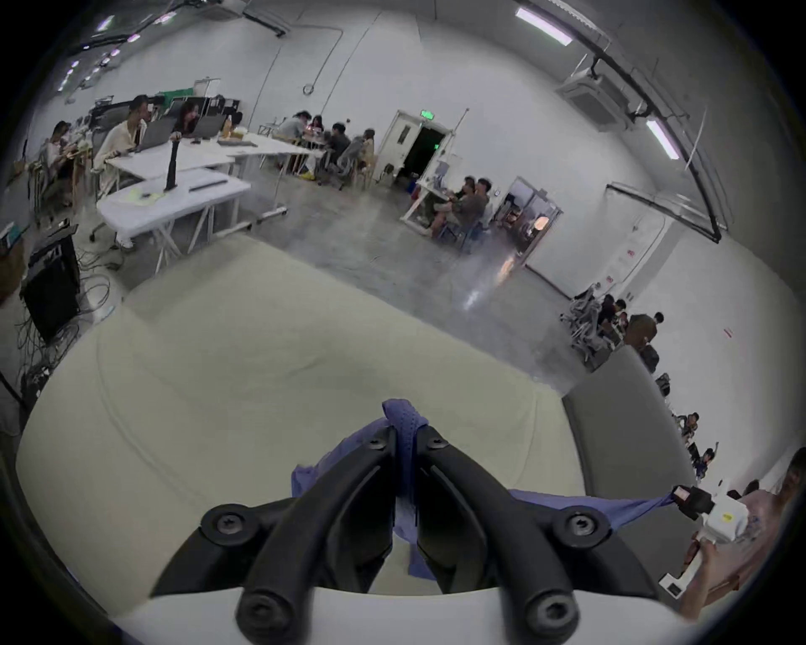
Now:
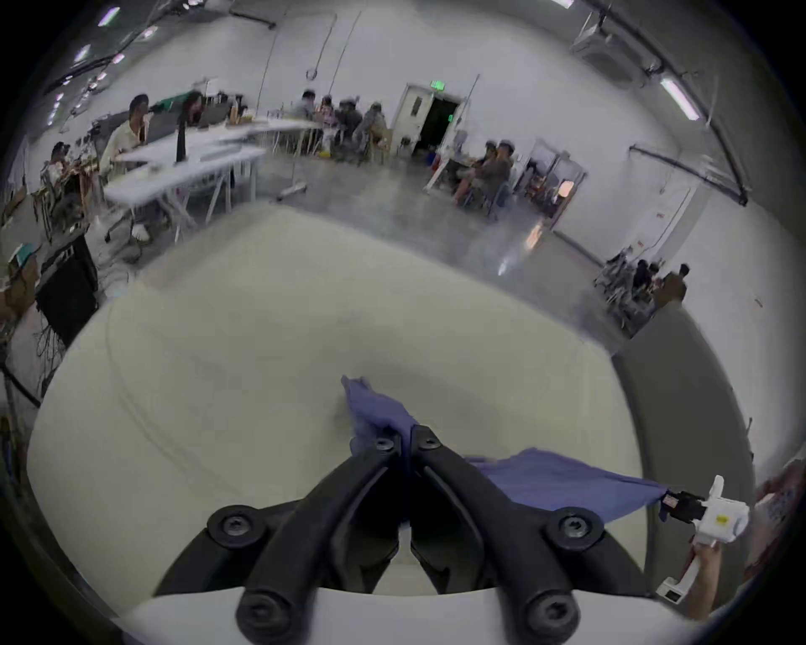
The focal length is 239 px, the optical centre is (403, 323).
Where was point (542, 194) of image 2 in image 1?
[517, 227]
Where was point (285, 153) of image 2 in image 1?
[271, 169]
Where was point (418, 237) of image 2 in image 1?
[389, 270]
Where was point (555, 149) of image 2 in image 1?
[533, 186]
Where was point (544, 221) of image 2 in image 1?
[517, 254]
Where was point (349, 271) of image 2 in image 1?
[316, 317]
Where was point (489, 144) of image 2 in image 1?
[468, 179]
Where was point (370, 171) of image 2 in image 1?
[351, 197]
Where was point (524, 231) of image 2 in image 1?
[496, 264]
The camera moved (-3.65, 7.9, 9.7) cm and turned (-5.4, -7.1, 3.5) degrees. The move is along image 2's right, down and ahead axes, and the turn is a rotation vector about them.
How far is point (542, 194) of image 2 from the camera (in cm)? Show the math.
Match in image 1: (517, 227)
Lens distortion: too large to triangulate
Depth by eye ≈ 546.7 cm
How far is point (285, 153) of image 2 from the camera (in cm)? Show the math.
Match in image 1: (271, 169)
Lens distortion: too large to triangulate
Depth by eye ≈ 325.0 cm
